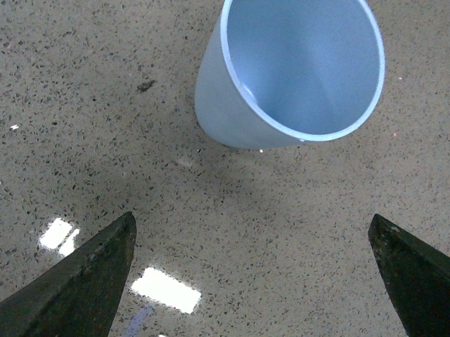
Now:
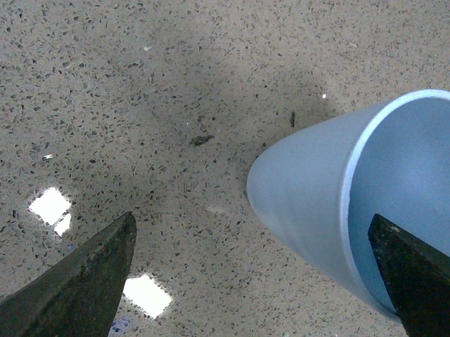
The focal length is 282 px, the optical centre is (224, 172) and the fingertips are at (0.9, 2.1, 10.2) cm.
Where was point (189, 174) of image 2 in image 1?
[143, 117]
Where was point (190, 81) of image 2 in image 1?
[122, 37]
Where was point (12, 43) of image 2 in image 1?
out of view
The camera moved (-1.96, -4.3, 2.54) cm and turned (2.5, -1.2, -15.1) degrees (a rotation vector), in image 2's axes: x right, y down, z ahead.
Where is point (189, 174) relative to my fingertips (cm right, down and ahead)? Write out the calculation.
Same point in image 1: (143, 117)
Lens distortion: small
Corrected for the turn = (143, 117) rotated by (-2.5, 1.2, 15.1) degrees = (165, 112)
Parallax in y = 112 − 174 = -62 px
Pixels from centre = 112 − 172 = -60 px
Depth = (focal length × move down − pixels from centre × move ahead) ÷ parallax = (282 × (-4.3) − (-60) × 2.54) ÷ (-62) = (-1212.6 − (-152.4)) ÷ (-62) = -1060.2 ÷ (-62) = 17.1 cm
Right of the camera = (x − centre x) × depth ÷ focal length = (189 − 224) × 17.1 ÷ 282 = -2.1 cm
Down from the camera = (y − centre y) × depth ÷ focal length = (174 − 172) × 17.1 ÷ 282 = 0.1 cm
Offset = (right, down, depth) − fingertips = (-2.1, 0.1, 17.1) − (0.9, 2.1, 10.2) = (-3.0, -2.0, 6.9) cm
Is that point where the fingertips would close? no
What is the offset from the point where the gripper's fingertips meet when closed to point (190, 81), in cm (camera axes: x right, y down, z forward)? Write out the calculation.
Same point in image 1: (122, 37)
Lens distortion: small
Corrected for the turn = (122, 37) rotated by (-2.5, 1.2, 15.1) degrees = (167, 32)
Parallax in y = 32 − 81 = -49 px
Pixels from centre = 32 − 172 = -140 px
Depth = (focal length × move down − pixels from centre × move ahead) ÷ parallax = (282 × (-4.3) − (-140) × 2.54) ÷ (-49) = (-1212.6 − (-355.6)) ÷ (-49) = -857 ÷ (-49) = 17.5 cm
Right of the camera = (x − centre x) × depth ÷ focal length = (190 − 224) × 17.5 ÷ 282 = -2.1 cm
Down from the camera = (y − centre y) × depth ÷ focal length = (81 − 172) × 17.5 ÷ 282 = -5.6 cm
Offset = (right, down, depth) − fingertips = (-2.1, -5.6, 17.5) − (0.9, 2.1, 10.2) = (-3.0, -7.7, 7.3) cm
Is that point where the fingertips would close? no
